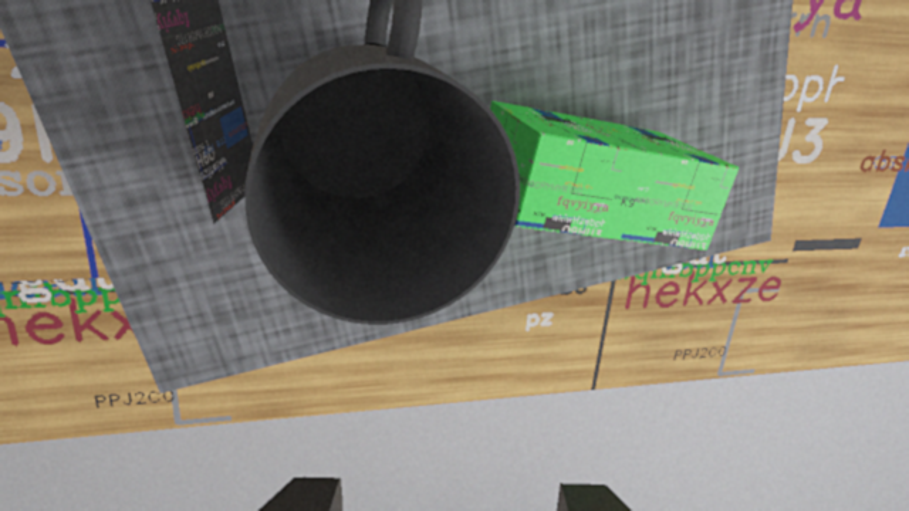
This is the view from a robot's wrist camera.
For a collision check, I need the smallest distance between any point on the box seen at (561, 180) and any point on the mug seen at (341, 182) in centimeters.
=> approx. 2.2 cm
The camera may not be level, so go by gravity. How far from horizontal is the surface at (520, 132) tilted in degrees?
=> approx. 90°
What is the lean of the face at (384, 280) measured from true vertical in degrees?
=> approx. 1°
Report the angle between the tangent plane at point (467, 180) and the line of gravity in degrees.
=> approx. 3°
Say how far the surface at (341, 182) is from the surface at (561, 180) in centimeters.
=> approx. 11.9 cm
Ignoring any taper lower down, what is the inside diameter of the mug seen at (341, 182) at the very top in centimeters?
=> approx. 9.2 cm
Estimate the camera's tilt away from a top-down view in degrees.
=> approx. 28°
